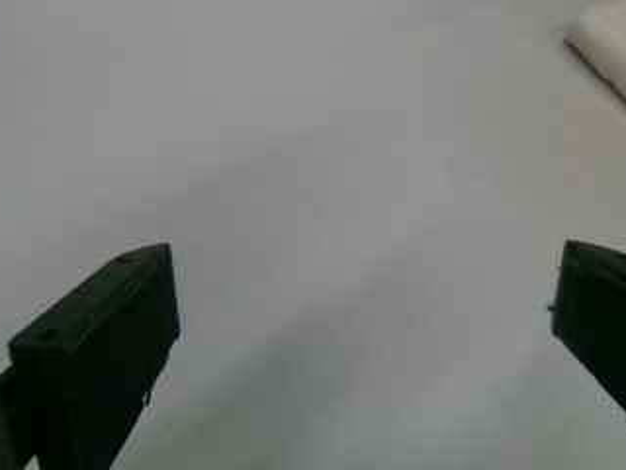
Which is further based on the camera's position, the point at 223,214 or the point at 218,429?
the point at 223,214

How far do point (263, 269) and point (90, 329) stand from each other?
3.73 inches

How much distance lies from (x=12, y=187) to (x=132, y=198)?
0.05 metres

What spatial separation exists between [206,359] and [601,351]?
0.11 m

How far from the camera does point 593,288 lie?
0.08m

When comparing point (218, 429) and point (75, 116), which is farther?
point (75, 116)

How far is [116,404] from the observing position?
0.234ft

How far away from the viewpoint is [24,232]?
16.3cm

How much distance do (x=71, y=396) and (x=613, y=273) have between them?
3.66 inches

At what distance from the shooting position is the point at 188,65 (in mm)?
221

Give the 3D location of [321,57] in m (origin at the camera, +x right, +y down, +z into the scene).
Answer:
(0.005, -0.096, 0.231)

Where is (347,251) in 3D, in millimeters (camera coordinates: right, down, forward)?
(13, 6, 165)

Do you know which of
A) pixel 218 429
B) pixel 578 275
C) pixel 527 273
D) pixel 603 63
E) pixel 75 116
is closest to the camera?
pixel 578 275

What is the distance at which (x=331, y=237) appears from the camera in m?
0.17

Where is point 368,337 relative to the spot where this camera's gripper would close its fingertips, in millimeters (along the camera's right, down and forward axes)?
(7, 28, 33)

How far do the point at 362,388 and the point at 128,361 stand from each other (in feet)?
0.27

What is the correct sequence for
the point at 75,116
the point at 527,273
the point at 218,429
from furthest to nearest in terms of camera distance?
the point at 75,116 → the point at 527,273 → the point at 218,429

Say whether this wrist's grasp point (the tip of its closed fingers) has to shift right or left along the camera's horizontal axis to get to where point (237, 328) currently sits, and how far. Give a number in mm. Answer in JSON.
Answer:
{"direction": "left", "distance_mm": 38}

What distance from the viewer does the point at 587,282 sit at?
8.1cm

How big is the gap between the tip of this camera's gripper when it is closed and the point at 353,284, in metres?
0.04

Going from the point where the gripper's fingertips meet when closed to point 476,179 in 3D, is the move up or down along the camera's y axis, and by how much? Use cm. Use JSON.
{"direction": "up", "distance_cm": 3.2}

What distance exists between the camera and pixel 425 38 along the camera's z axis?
0.25 m

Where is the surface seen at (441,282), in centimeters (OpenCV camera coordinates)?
(4.8, 1.8, 15.9)

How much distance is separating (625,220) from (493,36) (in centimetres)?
13.6

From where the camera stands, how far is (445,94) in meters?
0.22

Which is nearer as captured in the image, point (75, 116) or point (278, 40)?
point (75, 116)

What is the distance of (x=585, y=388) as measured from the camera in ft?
0.46
